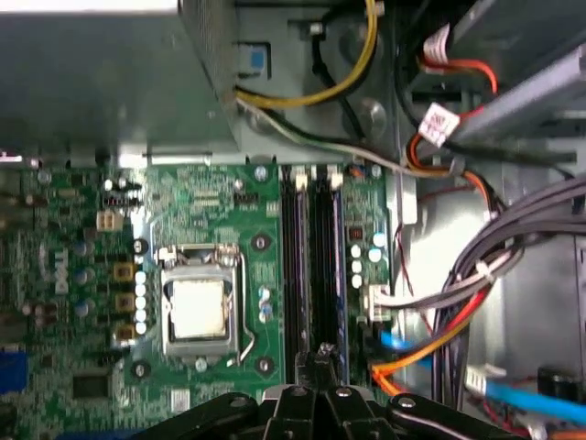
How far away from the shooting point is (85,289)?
8.67 inches

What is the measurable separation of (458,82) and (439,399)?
0.612 ft

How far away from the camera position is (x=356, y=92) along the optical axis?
24.4 centimetres

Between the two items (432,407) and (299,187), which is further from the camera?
(299,187)

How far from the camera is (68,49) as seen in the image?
0.337 feet

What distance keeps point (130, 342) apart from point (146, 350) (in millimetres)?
11

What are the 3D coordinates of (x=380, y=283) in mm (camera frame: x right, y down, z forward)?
(55, 36, 225)

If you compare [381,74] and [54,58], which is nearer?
[54,58]

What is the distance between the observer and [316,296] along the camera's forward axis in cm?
22.3

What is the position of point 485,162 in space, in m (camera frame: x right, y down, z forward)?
(0.114, -0.037, 0.212)

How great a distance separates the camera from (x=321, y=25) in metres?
0.240

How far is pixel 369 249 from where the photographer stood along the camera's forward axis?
226mm

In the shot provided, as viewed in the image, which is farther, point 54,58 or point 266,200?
point 266,200

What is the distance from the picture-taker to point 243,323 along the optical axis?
0.223 metres

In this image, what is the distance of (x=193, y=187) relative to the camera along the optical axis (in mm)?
226

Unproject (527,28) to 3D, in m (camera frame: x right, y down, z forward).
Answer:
(0.110, -0.091, 0.166)

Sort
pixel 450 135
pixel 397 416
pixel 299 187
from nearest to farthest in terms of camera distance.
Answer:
pixel 397 416 < pixel 450 135 < pixel 299 187

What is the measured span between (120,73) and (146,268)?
0.431ft

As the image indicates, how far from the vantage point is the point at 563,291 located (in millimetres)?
254

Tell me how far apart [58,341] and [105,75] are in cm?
17.5

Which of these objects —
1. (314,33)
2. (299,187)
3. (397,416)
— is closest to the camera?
(397,416)

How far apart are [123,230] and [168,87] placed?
0.121m

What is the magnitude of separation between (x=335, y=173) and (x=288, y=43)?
0.096 metres
